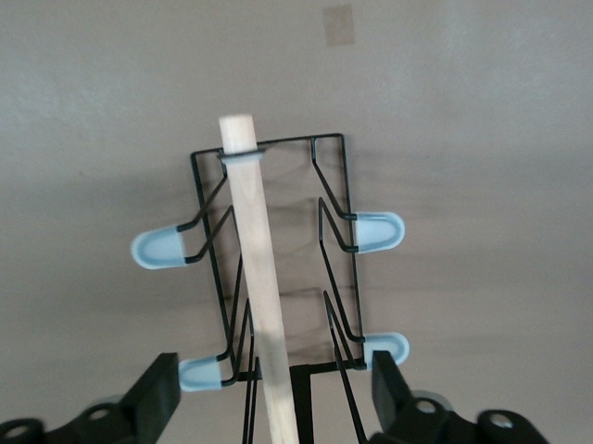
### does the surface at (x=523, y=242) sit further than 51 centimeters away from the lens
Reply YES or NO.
NO

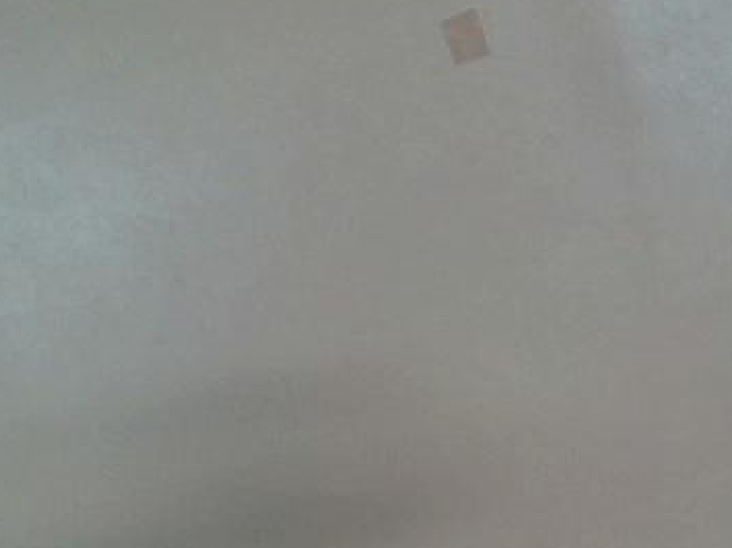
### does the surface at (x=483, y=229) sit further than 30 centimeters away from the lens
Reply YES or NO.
YES

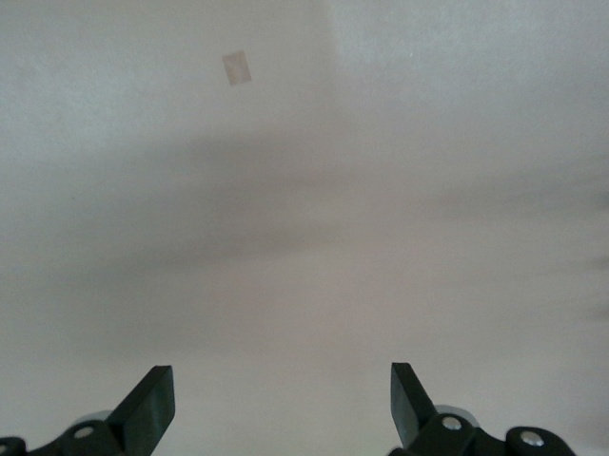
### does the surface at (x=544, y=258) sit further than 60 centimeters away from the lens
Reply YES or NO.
NO

